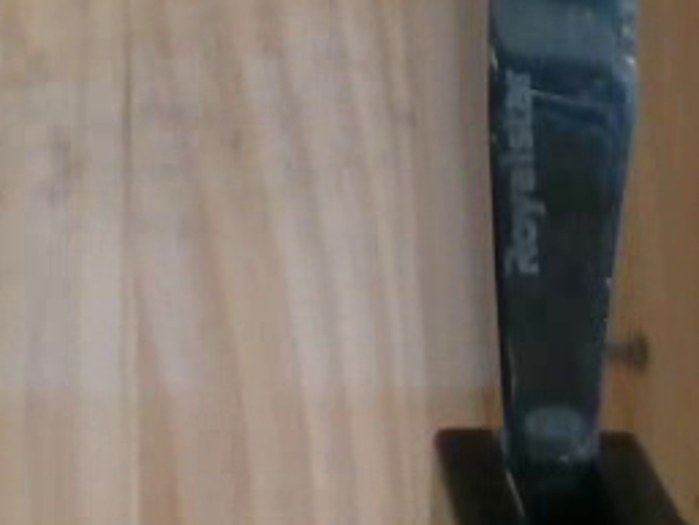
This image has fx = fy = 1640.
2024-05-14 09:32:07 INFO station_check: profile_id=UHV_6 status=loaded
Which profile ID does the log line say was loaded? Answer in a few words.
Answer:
Profile UHV_6
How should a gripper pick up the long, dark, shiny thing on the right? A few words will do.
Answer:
Grip it gently across its sides.
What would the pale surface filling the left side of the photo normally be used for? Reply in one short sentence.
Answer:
It looks like a tabletop or board, which is normally used for resting things on.
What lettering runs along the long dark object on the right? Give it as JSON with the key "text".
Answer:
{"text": "Royalstar"}
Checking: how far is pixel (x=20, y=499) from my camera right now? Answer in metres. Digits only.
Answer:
0.349
